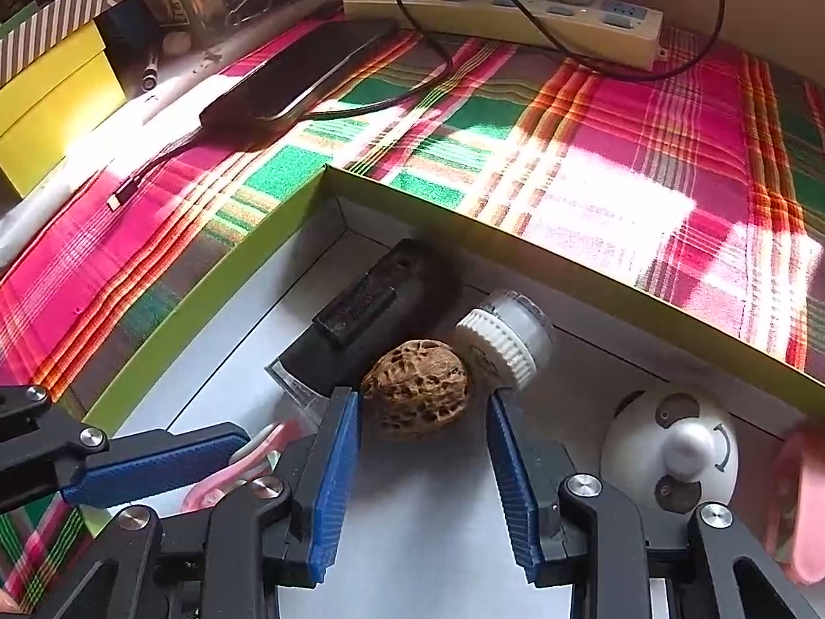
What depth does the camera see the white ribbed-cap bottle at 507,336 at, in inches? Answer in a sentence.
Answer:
The camera sees the white ribbed-cap bottle at 507,336 at a depth of 4.7 in.
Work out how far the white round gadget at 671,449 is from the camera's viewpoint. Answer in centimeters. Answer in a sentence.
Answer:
The white round gadget at 671,449 has a depth from the camera of 9.9 cm.
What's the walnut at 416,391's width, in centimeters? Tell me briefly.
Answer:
The walnut at 416,391 has a width of 2.8 cm.
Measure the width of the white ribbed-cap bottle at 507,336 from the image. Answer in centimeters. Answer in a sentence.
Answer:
The true width of the white ribbed-cap bottle at 507,336 is 2.7 cm.
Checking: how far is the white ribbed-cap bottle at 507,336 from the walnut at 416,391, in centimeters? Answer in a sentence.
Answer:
The segment joining the white ribbed-cap bottle at 507,336 and the walnut at 416,391 has a length of 2.9 cm.
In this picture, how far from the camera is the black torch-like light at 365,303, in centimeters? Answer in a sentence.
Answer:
Measured from the camera, the black torch-like light at 365,303 is 13.7 cm away.
